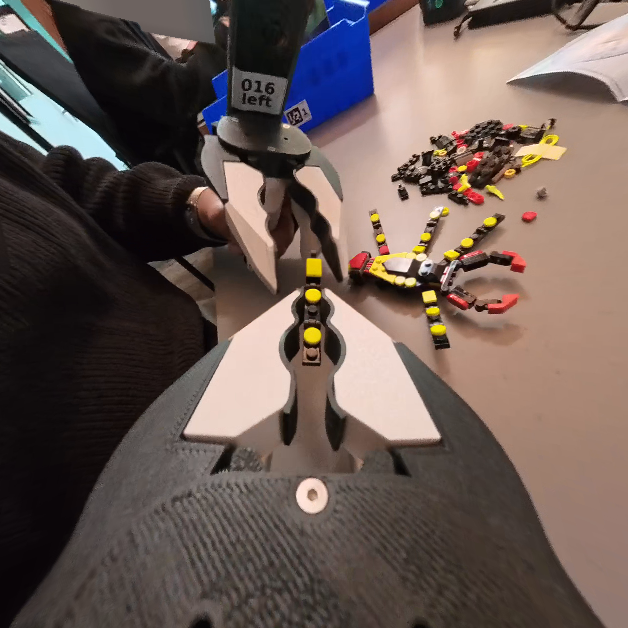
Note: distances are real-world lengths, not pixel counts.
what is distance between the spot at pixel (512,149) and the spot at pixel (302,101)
341 millimetres.
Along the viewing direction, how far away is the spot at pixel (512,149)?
238 millimetres.
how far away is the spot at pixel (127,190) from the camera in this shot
306 millimetres.
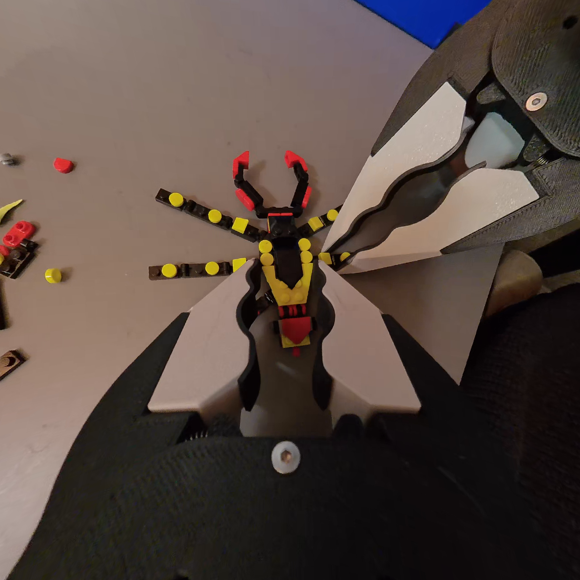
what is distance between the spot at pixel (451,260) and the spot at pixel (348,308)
149 millimetres.
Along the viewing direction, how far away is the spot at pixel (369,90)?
215 millimetres.
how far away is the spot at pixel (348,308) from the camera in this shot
98 millimetres.
